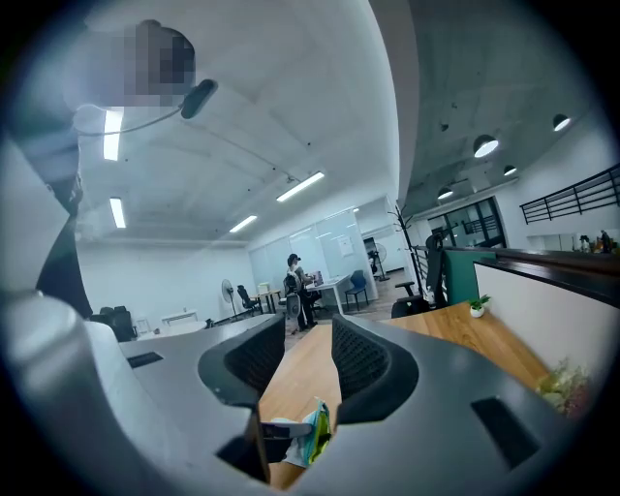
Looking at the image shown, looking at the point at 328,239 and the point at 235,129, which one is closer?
the point at 235,129

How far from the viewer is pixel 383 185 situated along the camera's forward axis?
11.119 feet

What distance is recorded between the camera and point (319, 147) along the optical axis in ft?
10.55

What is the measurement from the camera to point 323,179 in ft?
14.09

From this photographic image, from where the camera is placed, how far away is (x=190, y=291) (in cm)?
386.0

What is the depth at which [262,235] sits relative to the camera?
570.9 centimetres

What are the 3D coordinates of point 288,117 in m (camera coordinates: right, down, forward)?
(-0.407, -2.466, 2.283)

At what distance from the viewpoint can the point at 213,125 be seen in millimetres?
1943

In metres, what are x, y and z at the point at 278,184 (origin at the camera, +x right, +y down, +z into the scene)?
(-0.946, -1.869, 4.255)

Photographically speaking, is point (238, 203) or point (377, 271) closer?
point (238, 203)

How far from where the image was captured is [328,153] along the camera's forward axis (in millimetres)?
3455

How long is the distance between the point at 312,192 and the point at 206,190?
3178mm

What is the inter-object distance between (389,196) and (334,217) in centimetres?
158.3

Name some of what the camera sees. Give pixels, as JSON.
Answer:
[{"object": "pouch", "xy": [310, 431]}]

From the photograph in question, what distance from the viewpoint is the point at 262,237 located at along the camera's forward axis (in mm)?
5702

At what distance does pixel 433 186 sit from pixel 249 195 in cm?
689.2

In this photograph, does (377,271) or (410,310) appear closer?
(410,310)

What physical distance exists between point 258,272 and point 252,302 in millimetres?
1207
